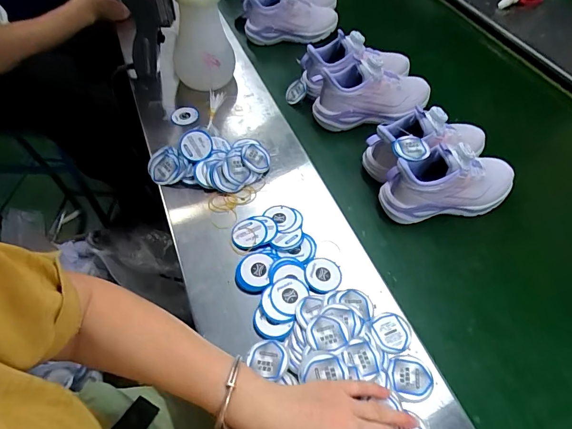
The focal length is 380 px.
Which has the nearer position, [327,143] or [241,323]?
[241,323]

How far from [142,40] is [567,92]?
31.28 inches

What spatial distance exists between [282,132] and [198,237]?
237 mm

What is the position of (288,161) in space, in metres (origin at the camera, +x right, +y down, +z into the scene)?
(0.003, -0.083, 0.595)

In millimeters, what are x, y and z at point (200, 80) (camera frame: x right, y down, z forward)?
(-151, -238, 674)

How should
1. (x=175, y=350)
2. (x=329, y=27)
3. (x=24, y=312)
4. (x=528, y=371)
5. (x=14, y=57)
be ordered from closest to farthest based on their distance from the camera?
(x=24, y=312) → (x=175, y=350) → (x=528, y=371) → (x=14, y=57) → (x=329, y=27)

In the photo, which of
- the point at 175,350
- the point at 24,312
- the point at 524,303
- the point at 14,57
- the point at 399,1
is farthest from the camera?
the point at 399,1

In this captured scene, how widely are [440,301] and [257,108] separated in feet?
1.40

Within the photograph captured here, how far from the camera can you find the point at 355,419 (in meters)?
0.35

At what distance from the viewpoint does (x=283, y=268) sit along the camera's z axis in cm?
47.9

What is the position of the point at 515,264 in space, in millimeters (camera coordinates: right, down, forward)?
(310, 68, 515)

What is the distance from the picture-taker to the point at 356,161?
2.042 feet

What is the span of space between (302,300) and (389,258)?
15.9 cm

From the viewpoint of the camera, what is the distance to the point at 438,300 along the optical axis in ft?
1.65

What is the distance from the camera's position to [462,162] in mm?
514

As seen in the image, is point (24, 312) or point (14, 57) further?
point (14, 57)

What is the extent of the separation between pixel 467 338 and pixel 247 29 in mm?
685

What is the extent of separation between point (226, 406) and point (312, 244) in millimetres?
230

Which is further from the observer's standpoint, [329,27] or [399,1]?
[399,1]

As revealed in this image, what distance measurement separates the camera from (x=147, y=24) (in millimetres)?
593

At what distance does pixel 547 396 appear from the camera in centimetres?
42.4

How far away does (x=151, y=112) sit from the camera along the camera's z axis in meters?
0.74

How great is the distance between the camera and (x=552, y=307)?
0.48 m
